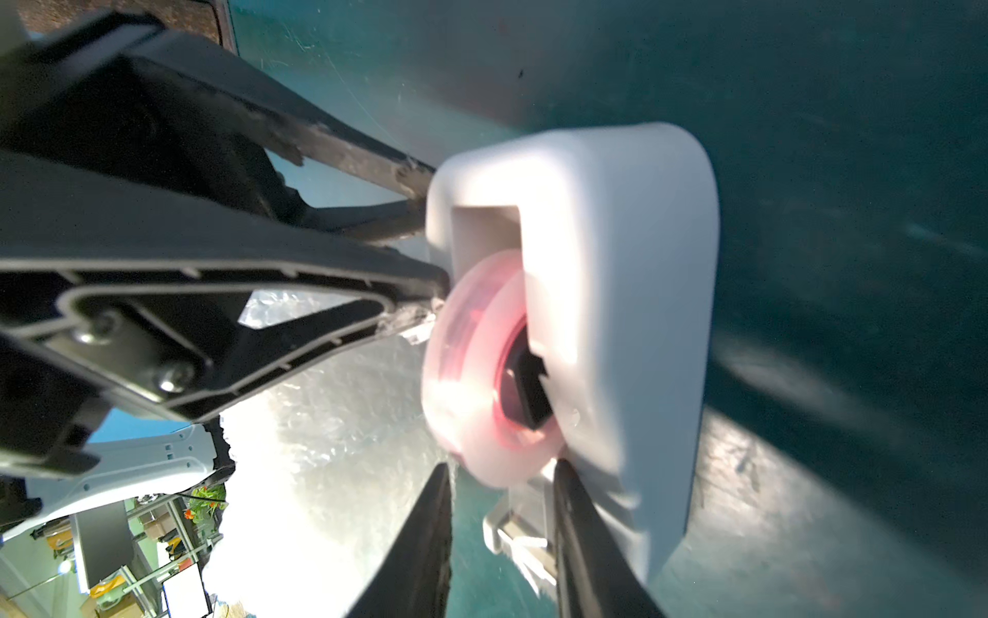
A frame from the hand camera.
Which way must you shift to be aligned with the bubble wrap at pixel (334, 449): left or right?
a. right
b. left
b.
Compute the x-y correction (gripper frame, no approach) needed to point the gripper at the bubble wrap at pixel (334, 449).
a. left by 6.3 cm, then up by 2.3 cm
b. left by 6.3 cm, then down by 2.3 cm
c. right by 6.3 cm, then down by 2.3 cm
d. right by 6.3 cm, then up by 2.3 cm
b.
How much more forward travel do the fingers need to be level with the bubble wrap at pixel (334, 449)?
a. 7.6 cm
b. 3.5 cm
b.
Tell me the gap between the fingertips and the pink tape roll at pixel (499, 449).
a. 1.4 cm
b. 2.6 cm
b.
